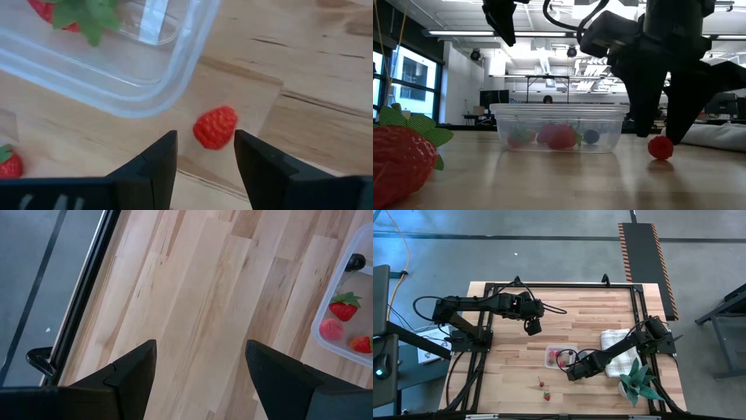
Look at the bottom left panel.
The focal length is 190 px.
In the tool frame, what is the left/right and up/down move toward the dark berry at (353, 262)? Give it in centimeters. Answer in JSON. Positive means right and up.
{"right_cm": 22.4, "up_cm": 3.7}

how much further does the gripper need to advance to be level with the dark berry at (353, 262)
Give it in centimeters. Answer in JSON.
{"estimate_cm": 17.8}

